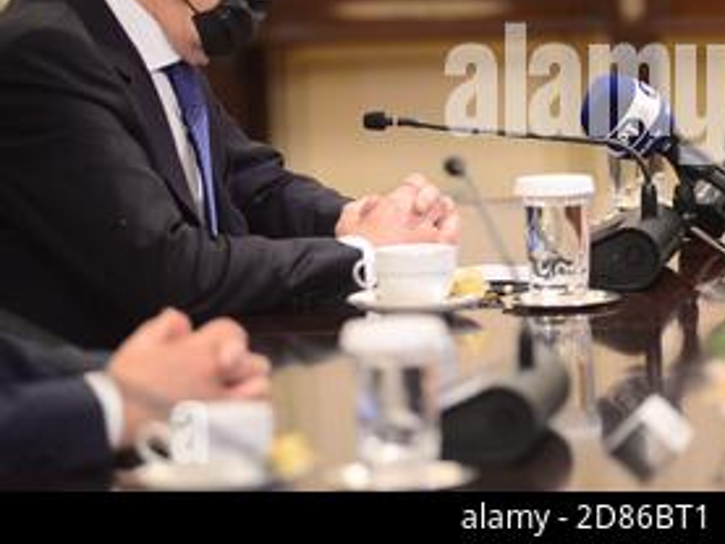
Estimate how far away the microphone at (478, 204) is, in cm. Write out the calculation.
Edges: (447, 156), (516, 267)
Physical span parallel to the image plane ≈ 14.9 cm
Span in the image = √((516 − 447)² + (267 − 156)²) = 131 px
Focal length ≈ 3400 px
Distance = focal length × physical span ÷ span in the image = 3400 × 14.9 ÷ 131 = 386.7 cm
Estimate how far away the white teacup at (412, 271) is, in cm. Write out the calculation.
Edges: (369, 274), (455, 274)
Physical span parallel to the image plane ≈ 11.5 cm
Span in the image = 455 − 369 = 86 px
Distance = focal length × physical span ÷ span in the image = 3400 × 11.5 ÷ 86 = 454.7 cm
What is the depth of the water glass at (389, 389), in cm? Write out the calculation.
Edges: (396, 314), (396, 487)
Physical span parallel to the image plane ≈ 14.9 cm
Span in the image = 487 − 314 = 173 px
Distance = focal length × physical span ÷ span in the image = 3400 × 14.9 ÷ 173 = 292.8 cm
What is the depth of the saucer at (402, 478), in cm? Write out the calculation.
Edges: (329, 477), (475, 474)
Physical span parallel to the image plane ≈ 12.4 cm
Span in the image = √((475 − 329)² + (477 − 474)²) = 146 px
Distance = focal length × physical span ÷ span in the image = 3400 × 12.4 ÷ 146 = 288.8 cm
